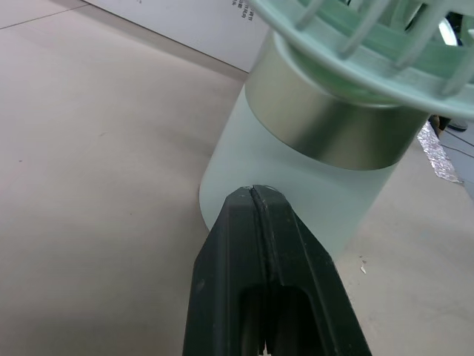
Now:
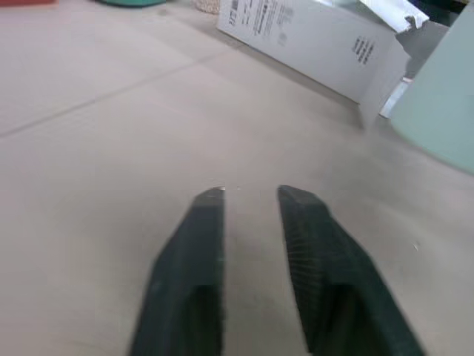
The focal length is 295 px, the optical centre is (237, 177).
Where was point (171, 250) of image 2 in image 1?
on the gripper
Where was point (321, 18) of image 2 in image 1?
out of view
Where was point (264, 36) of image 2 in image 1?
out of view
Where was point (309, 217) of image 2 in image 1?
on the gripper
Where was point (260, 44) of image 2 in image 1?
out of view
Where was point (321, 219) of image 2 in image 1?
on the gripper
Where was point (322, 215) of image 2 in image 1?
on the gripper
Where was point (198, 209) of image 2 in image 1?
on the gripper
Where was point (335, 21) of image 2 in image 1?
out of view
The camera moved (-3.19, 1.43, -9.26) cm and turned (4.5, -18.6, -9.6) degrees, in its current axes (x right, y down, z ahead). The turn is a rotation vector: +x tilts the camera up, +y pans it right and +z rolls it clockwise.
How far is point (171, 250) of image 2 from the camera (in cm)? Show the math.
Match in image 1: it moves with the camera, so can't triangulate
Depth ≈ 6.4 cm
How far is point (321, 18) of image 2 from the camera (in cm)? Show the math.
Match in image 1: out of view, so can't triangulate
Depth ≈ 37.1 cm
